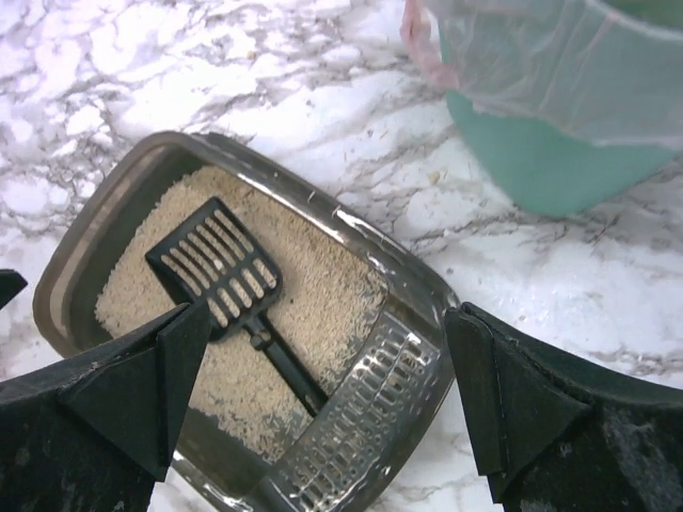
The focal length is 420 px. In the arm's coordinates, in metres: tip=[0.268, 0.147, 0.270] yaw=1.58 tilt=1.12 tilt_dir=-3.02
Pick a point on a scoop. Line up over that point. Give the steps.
Scoop: pixel (213, 268)
Spot straight below the gripper: (395, 338)
Offset right in the picture ~ -0.179 m
Offset up in the picture ~ 0.075 m
Picture right, in the arm's axes = (cos(yaw), sin(yaw)) = (cos(1.58), sin(1.58)) = (-0.009, 1.000)
Picture up, in the arm's axes = (-sin(yaw), cos(yaw)) = (-1.000, -0.009)
Move = offset right * picture right + offset up * picture up = -0.179 * (-0.009, 1.000) + 0.075 * (-1.000, -0.009) = (-0.073, -0.180) m
Goal = tip + move = (0.268, 0.147) + (-0.073, -0.180) = (0.195, -0.033) m
Distance to move = sqrt((-0.073)**2 + (-0.180)**2) = 0.194 m
Lined up before the move (within 0.02 m)? 0.194 >= 0.02, so no
